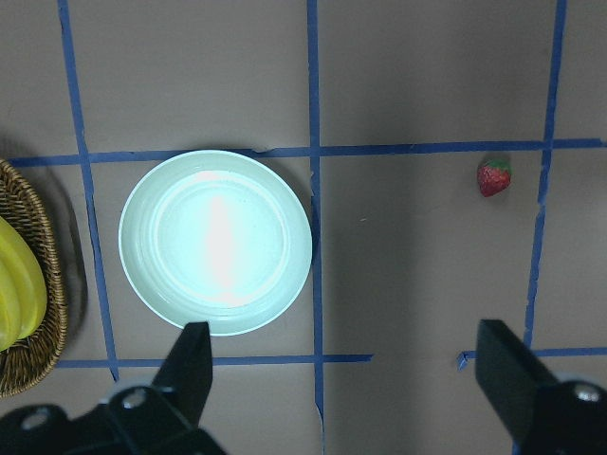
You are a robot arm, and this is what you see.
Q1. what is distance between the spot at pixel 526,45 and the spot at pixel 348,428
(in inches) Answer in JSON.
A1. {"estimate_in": 18}

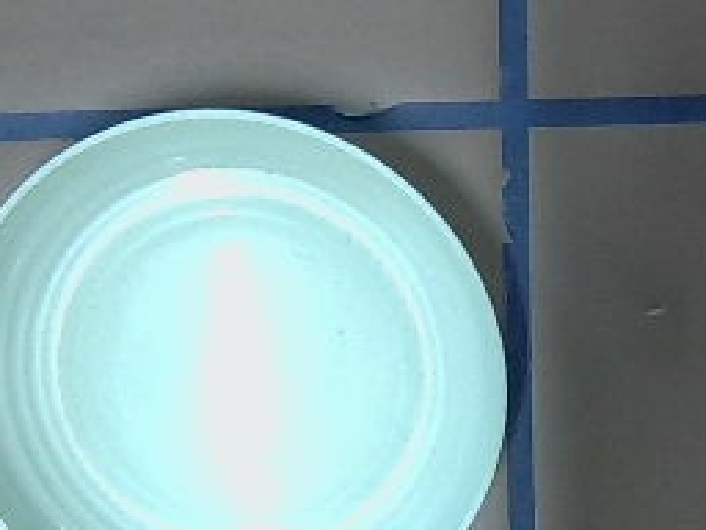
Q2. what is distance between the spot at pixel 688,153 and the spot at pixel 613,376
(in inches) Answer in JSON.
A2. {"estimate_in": 3}

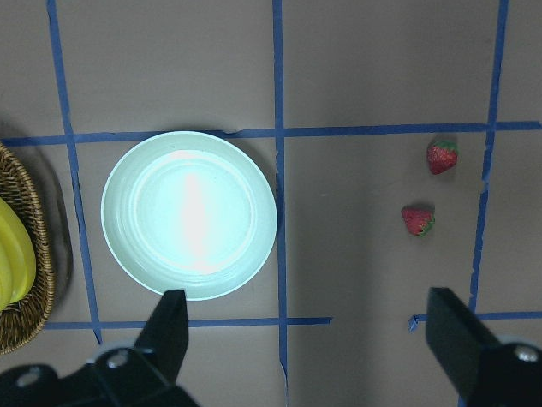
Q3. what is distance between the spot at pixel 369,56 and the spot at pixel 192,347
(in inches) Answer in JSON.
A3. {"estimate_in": 16}

